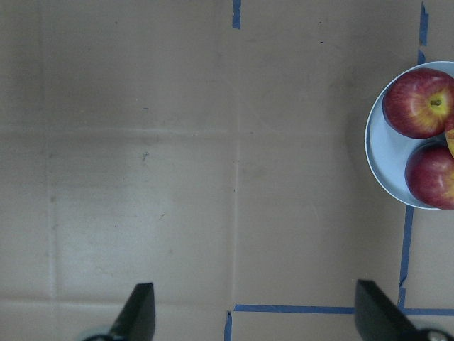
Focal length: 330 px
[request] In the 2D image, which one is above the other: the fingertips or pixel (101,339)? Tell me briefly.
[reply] The fingertips appear above pixel (101,339) in the 2D image.
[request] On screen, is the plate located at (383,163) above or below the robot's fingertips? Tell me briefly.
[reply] The plate located at (383,163) appears above the robot's fingertips in the picture.
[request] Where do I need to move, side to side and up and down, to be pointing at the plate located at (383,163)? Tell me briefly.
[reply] 185 millimetres right and 43 millimetres up, roughly.
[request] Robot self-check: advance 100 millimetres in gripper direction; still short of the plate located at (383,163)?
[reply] yes
